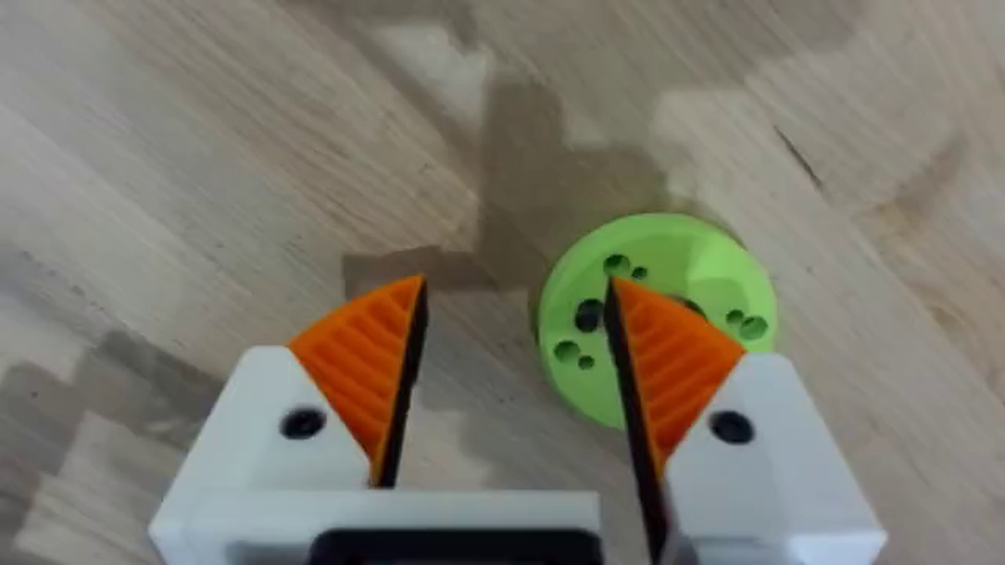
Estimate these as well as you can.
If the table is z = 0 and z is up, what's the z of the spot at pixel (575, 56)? 0.0 centimeters
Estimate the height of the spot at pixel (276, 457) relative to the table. 13.5 centimeters
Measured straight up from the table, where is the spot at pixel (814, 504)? 14.7 centimeters
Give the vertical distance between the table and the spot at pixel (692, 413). 12.9 centimeters
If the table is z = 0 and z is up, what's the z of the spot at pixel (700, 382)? 12.1 centimeters
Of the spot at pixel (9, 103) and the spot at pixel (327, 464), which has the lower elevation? the spot at pixel (9, 103)
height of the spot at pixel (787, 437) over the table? 13.6 centimeters
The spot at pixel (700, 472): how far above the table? 14.1 centimeters
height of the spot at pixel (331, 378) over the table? 11.5 centimeters
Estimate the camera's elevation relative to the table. 20.6 centimeters
